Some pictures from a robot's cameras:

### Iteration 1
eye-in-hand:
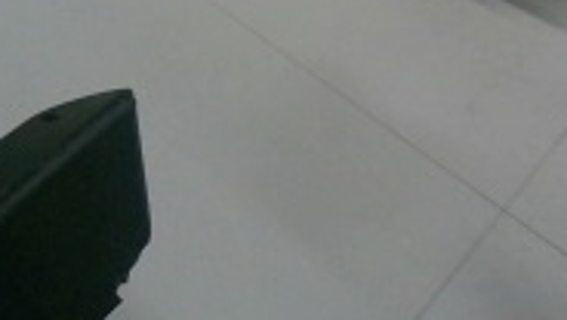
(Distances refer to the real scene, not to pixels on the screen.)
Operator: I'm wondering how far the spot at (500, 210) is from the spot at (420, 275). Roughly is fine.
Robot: around 1 in

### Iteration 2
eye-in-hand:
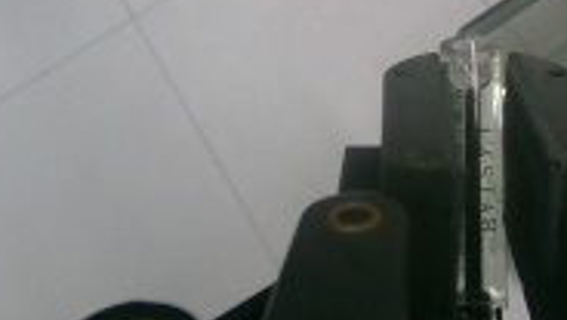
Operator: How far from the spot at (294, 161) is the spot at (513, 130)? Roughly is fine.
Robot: around 4 in
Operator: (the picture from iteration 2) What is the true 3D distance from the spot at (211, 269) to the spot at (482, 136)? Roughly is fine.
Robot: around 4 in
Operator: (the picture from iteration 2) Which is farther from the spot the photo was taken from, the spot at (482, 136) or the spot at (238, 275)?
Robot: the spot at (238, 275)
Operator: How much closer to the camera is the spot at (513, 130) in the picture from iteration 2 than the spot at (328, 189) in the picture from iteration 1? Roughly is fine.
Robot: 4 in
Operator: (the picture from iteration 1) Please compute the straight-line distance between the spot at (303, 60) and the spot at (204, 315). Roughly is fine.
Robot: around 3 in
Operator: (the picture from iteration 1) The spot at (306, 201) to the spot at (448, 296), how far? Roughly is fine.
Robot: around 2 in
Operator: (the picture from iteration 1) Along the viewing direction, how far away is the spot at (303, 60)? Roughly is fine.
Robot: around 8 in
